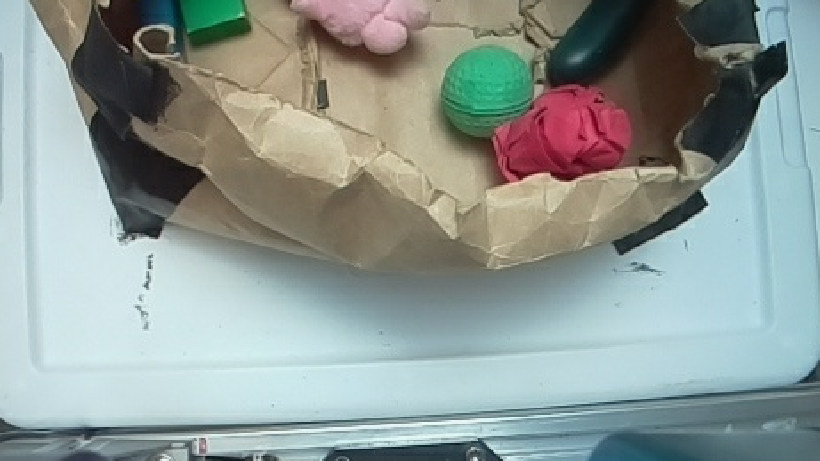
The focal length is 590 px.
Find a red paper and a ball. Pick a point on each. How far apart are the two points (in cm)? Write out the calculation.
Red paper: at (562, 132), depth ≈ 25.2 cm
Ball: at (488, 89), depth ≈ 26.1 cm
Offset in the image plane ≈ 3.7 cm
Depth offset = 26.1 − 25.2 = 0.9 cm
Total distance = √(offset in the image plane² + depth offset²) = √(3.7² + 0.9²) = 3.8 cm
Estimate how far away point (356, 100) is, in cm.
28.9
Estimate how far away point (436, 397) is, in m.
0.280
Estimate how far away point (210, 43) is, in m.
0.288
